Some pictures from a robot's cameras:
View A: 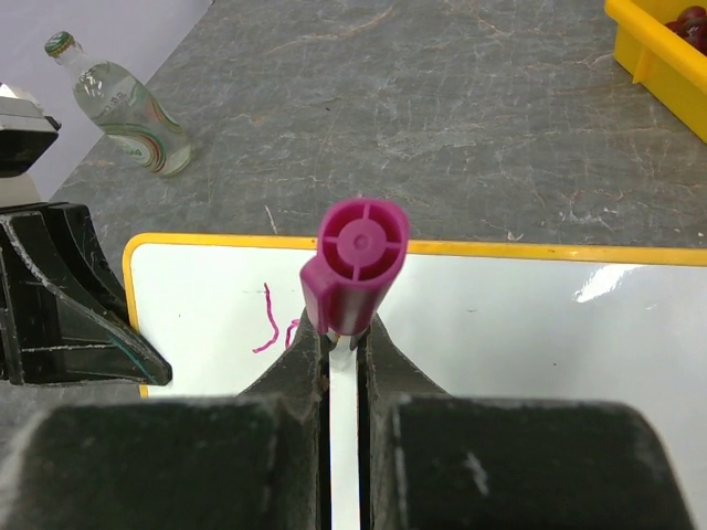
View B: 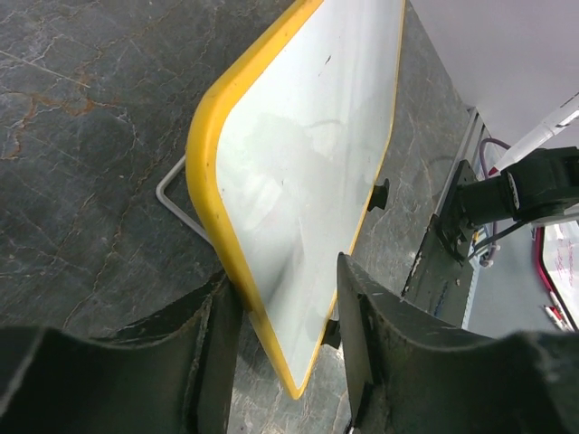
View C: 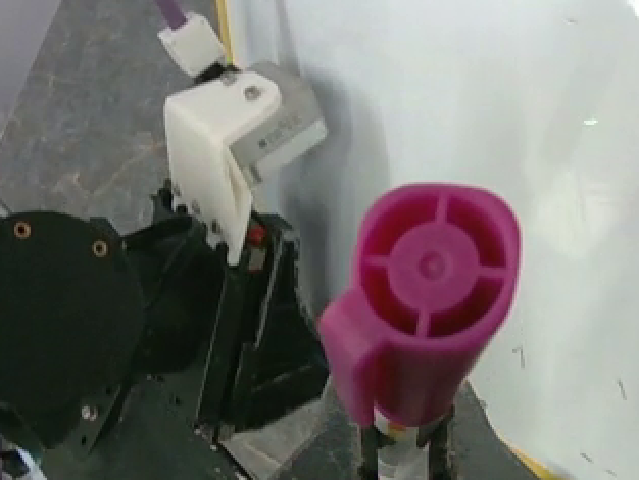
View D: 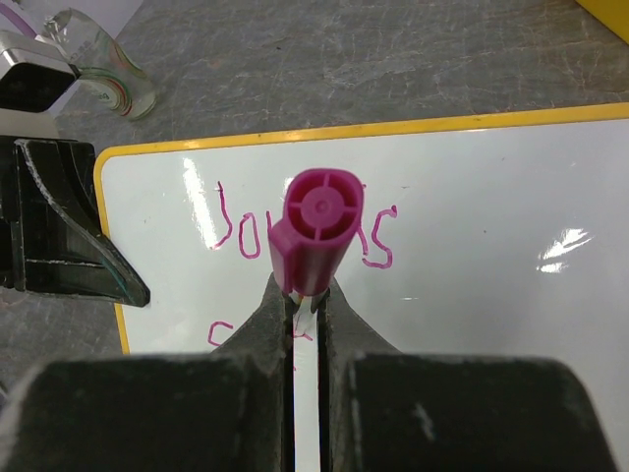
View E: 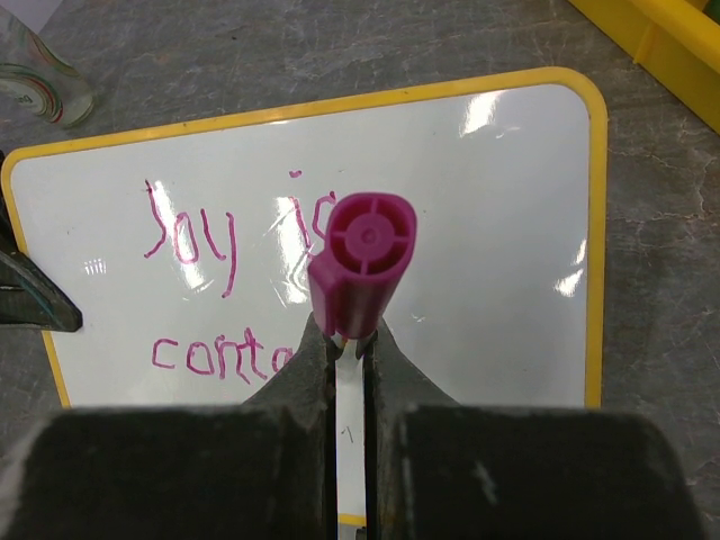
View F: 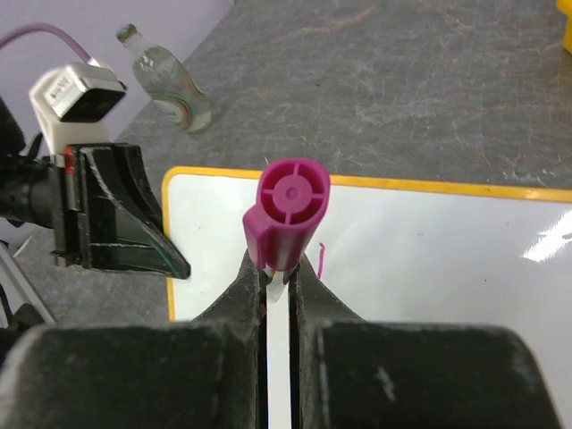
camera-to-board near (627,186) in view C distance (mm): 232
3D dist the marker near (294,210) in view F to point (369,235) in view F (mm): 163
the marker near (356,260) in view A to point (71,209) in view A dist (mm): 266
